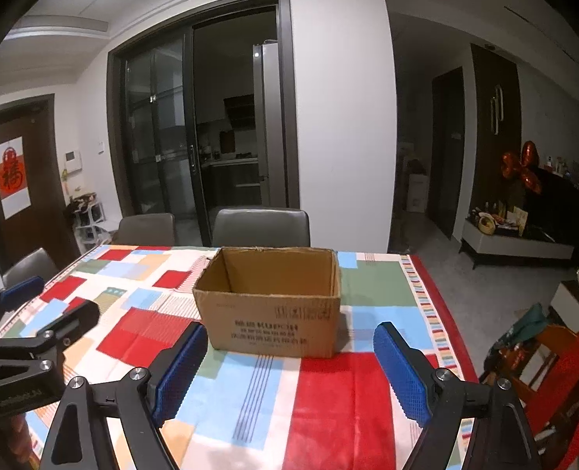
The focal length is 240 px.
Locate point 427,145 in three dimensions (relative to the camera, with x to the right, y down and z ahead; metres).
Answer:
(2.004, -1.349, 2.938)

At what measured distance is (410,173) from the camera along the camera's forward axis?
3.128 metres

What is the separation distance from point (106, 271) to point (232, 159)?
10.141 feet

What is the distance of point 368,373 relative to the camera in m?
0.348

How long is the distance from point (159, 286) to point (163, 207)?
4.680 ft

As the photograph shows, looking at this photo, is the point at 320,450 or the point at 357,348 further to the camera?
the point at 357,348

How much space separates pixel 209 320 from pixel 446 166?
10.440 ft

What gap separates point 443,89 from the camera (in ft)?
7.274

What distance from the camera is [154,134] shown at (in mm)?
1549

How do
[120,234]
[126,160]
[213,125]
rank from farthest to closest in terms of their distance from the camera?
[213,125] → [126,160] → [120,234]

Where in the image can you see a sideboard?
(517, 245)

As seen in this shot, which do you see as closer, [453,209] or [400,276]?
[400,276]

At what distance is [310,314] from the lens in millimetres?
337

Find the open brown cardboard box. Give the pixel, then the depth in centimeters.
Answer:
(269, 299), 33.3 centimeters

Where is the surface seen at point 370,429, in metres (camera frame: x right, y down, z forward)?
(0.118, 0.278, 0.249)

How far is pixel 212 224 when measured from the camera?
307.9 centimetres

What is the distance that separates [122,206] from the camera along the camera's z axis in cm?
173.1

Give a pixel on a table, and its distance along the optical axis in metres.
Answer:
(365, 397), 0.305 metres

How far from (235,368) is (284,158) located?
1.317m

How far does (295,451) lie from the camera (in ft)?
0.751
